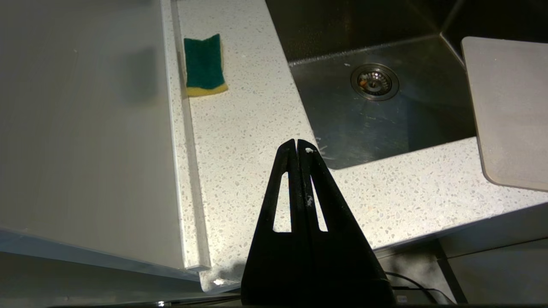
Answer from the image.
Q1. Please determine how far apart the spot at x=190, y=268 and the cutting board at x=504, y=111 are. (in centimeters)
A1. 47.0 cm

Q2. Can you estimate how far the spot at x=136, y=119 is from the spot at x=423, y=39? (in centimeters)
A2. 75.3 cm

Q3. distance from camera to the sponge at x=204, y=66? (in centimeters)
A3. 39.9 cm

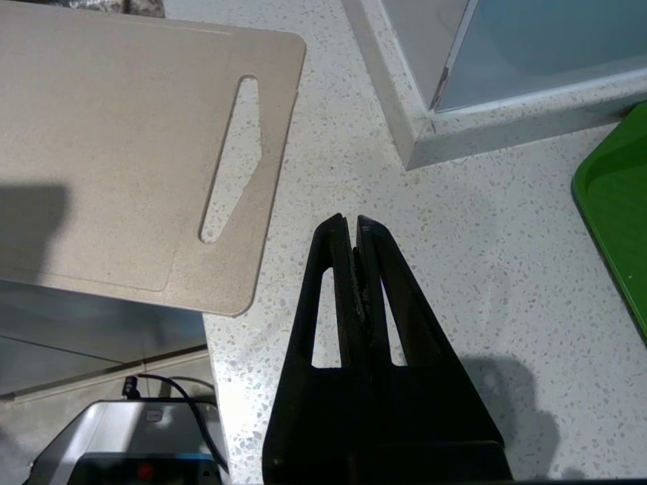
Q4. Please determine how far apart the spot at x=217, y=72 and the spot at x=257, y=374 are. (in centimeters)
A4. 25.6 cm

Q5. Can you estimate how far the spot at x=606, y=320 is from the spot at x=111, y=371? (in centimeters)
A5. 108.6 cm

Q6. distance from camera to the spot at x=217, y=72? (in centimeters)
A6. 38.1 cm

